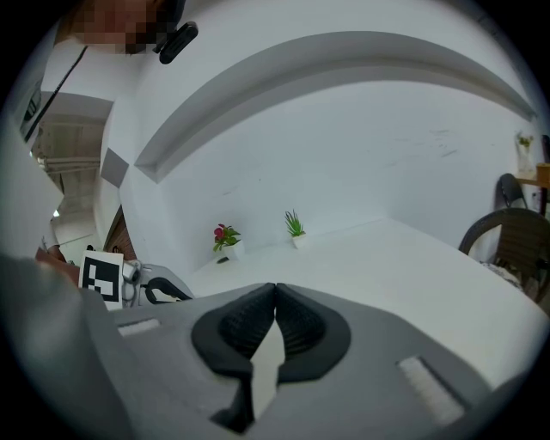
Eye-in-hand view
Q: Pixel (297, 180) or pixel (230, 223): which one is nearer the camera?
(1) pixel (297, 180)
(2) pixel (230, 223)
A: 1
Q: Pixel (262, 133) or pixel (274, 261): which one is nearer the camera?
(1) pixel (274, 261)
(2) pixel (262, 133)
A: 1
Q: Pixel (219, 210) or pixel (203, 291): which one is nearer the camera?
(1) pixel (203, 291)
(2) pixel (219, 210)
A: 1
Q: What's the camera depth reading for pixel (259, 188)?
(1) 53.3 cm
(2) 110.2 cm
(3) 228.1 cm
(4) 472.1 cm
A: 1
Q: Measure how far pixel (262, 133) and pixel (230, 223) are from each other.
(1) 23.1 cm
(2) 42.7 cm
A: 2
